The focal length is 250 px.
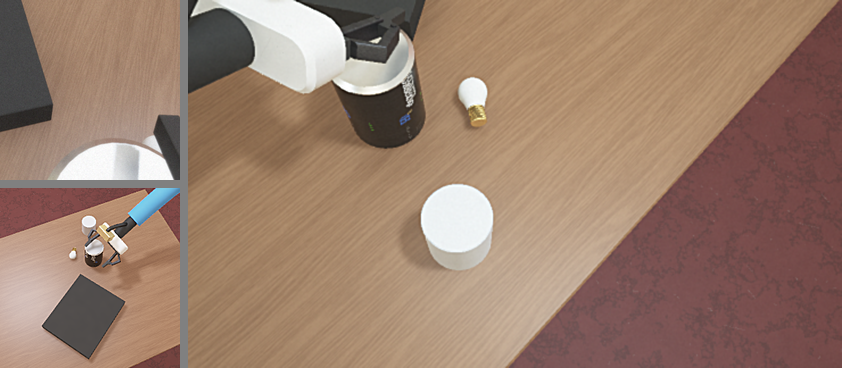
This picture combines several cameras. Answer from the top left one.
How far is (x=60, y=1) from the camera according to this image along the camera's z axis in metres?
0.327

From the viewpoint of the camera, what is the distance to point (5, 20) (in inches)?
9.80

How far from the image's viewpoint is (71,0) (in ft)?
1.090

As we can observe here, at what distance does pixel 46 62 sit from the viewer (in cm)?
27.3

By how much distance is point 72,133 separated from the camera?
236 mm

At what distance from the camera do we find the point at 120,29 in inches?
12.55

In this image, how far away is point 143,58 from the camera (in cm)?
30.0

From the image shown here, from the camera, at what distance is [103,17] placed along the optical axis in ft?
1.067

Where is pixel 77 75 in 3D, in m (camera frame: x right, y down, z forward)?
(-0.014, -0.015, 0.271)

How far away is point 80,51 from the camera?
0.289 m
